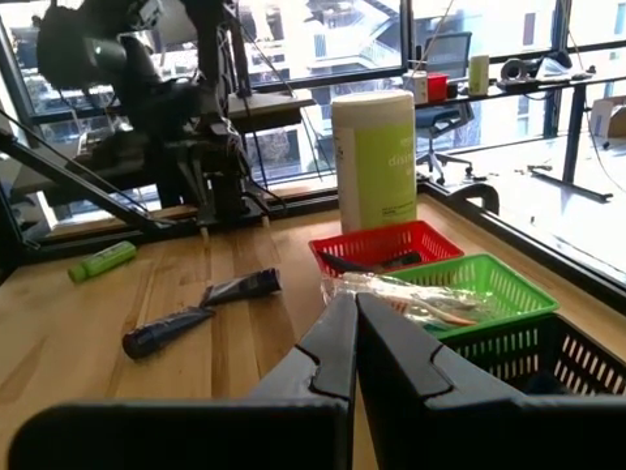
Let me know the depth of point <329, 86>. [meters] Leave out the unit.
3.380

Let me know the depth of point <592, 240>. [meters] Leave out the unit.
2.303

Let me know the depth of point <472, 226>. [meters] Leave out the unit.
0.643

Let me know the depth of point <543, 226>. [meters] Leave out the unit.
2.530

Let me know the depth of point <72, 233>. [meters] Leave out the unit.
0.763

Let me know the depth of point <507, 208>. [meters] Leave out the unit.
2.863

